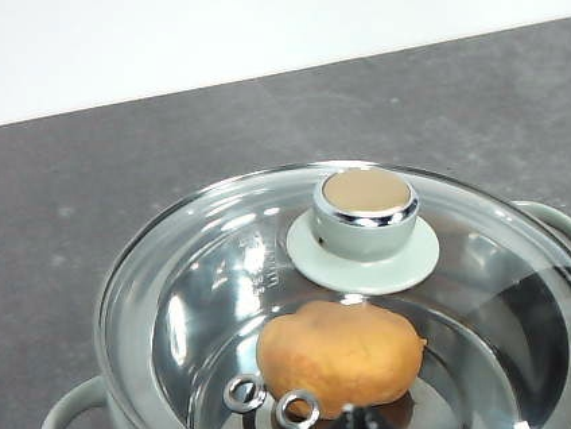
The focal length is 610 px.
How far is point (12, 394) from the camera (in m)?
0.418
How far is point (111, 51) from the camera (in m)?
0.679
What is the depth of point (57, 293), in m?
0.491
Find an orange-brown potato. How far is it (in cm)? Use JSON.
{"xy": [354, 355], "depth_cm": 29.9}
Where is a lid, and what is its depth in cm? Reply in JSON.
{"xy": [507, 308], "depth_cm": 36.0}
